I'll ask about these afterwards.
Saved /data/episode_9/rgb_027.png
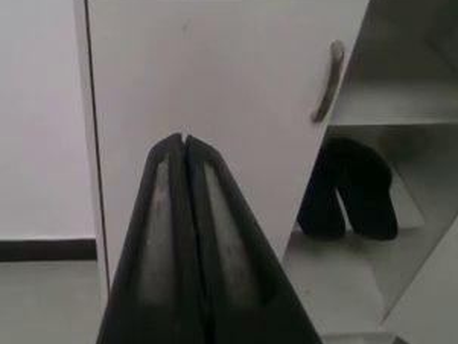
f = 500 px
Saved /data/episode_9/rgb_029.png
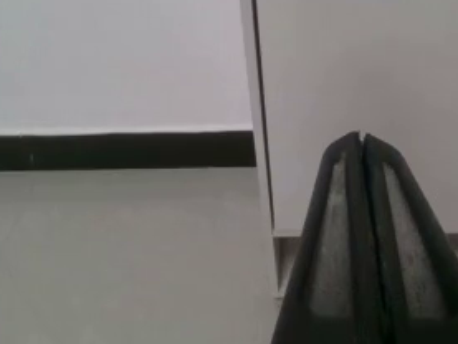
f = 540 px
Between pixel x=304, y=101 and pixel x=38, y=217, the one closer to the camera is pixel x=304, y=101.
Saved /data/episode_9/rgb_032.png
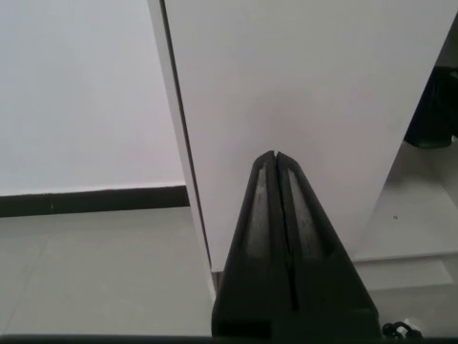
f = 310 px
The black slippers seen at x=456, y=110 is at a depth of 16 inches.
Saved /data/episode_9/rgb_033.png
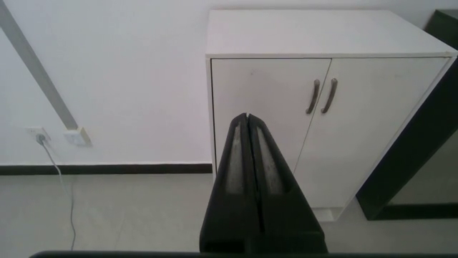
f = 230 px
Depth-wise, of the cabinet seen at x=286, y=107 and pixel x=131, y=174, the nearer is the cabinet seen at x=286, y=107.
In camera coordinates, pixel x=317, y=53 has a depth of 16 inches.
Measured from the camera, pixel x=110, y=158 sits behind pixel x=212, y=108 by 20 inches.
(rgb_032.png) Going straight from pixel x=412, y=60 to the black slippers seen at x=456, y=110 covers 9 inches.
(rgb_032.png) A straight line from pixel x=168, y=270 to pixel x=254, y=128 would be 17 inches long.
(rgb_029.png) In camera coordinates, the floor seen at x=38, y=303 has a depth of 28 inches.
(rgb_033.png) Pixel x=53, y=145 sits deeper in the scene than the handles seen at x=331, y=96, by 17 inches.
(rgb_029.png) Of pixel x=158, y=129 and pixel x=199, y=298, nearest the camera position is pixel x=199, y=298.
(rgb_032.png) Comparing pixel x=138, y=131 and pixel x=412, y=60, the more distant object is pixel x=138, y=131.
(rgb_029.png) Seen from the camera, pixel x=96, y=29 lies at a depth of 27 inches.
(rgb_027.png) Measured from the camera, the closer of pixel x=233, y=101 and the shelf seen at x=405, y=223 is pixel x=233, y=101.
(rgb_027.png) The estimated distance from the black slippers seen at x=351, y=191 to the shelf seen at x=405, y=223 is 3 inches.
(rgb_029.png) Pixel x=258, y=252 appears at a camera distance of 28 inches.
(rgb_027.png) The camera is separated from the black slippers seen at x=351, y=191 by 30 inches.
